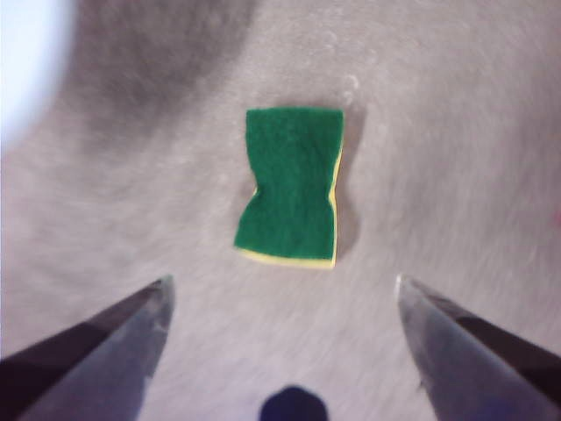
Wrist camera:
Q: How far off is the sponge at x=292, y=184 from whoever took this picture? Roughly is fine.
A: Approximately 0.26 m
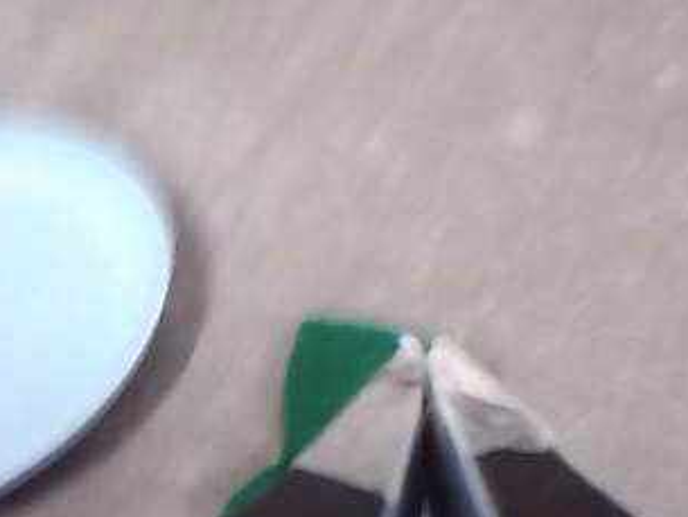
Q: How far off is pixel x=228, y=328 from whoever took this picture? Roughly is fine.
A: Approximately 0.43 m
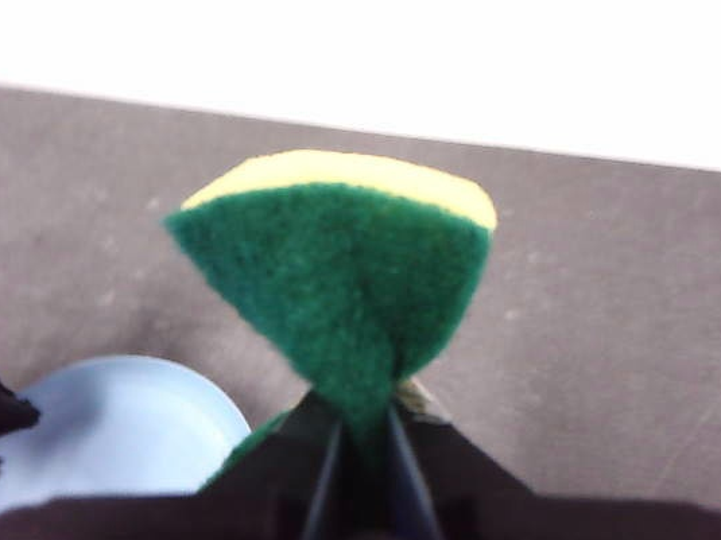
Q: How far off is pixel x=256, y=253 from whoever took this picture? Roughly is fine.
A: Approximately 0.10 m
